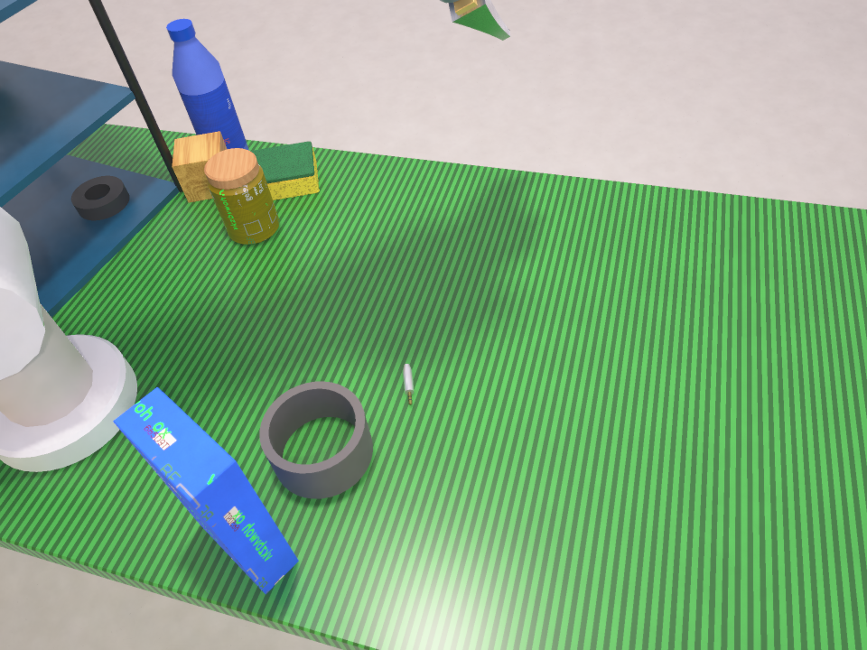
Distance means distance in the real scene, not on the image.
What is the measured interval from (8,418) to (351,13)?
8.527 ft

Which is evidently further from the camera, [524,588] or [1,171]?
[1,171]

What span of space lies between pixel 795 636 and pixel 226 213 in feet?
2.212

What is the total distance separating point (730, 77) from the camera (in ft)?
7.553

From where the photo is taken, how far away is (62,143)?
0.717 metres

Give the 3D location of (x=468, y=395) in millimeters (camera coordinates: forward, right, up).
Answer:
(647, 33, -68)

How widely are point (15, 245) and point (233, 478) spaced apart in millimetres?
296

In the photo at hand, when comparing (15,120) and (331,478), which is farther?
(15,120)

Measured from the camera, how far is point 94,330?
2.427ft

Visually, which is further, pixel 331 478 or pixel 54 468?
pixel 54 468

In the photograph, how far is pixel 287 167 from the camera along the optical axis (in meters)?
0.847

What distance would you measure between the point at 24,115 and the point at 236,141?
0.241m

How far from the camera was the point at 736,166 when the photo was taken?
6.565 feet

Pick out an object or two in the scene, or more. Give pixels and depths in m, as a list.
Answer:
- box (209,487): 0.416 m
- jar (242,196): 0.749 m

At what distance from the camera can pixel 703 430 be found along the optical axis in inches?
23.78

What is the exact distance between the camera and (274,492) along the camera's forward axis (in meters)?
0.598

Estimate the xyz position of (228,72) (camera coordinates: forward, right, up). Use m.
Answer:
(2.588, -0.787, 0.971)

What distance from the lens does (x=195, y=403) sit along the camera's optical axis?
66.7 cm
